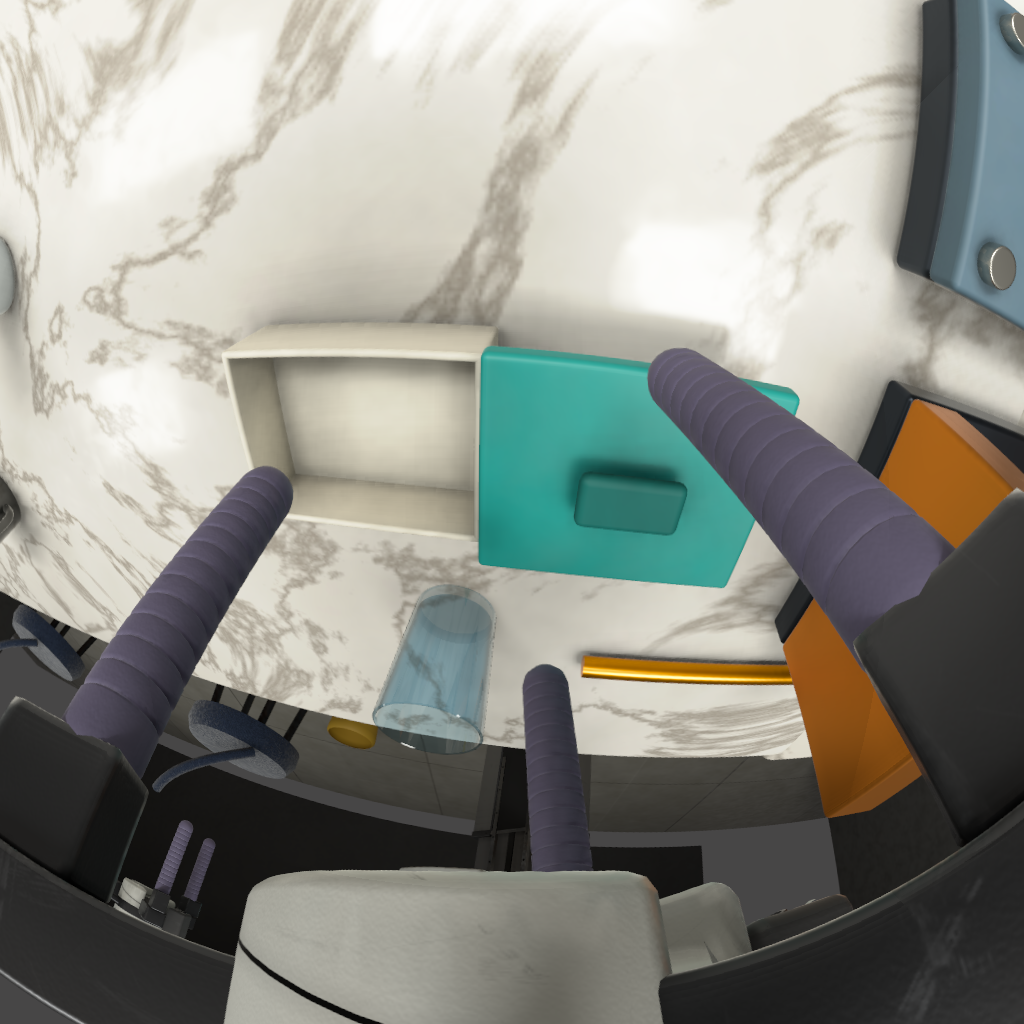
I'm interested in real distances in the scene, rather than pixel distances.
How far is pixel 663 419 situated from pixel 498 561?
105mm

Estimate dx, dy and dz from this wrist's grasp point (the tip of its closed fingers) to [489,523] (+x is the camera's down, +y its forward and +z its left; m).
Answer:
(0.001, 0.080, 0.005)

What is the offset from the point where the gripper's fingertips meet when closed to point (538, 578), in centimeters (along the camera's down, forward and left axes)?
(4.0, 17.9, -2.3)

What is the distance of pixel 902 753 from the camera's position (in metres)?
0.154

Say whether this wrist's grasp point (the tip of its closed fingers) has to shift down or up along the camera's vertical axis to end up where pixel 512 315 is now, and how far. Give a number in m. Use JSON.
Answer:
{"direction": "up", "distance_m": 0.098}

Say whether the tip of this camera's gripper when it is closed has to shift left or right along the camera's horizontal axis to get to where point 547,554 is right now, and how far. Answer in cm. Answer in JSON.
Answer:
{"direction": "right", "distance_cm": 2.3}

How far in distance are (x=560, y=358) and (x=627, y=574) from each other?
11.3 centimetres

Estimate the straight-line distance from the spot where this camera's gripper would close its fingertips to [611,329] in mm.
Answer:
129

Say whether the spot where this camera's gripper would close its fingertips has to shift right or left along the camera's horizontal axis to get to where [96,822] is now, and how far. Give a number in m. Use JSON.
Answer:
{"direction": "left", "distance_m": 0.052}

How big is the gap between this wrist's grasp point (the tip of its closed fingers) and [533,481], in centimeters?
6.7

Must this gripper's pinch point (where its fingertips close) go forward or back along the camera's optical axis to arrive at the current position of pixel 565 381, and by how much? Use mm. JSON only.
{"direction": "forward", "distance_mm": 34}

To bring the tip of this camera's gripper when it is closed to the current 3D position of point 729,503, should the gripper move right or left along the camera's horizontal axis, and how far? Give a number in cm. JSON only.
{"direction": "right", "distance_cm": 10.3}

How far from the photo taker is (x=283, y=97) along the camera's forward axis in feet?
0.494

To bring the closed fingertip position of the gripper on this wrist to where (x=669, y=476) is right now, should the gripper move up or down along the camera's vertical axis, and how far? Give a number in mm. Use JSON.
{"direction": "up", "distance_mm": 20}

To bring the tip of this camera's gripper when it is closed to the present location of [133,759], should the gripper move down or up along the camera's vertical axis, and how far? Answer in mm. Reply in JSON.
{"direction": "down", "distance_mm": 34}

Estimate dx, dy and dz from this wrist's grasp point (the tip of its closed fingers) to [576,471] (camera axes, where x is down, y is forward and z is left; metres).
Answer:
(-0.021, 0.058, -0.033)

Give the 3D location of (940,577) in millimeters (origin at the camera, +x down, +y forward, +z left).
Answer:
(6, 32, -40)

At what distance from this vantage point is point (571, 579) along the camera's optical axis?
317mm

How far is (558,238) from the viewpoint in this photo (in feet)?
0.627

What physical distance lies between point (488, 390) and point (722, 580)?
0.150 meters
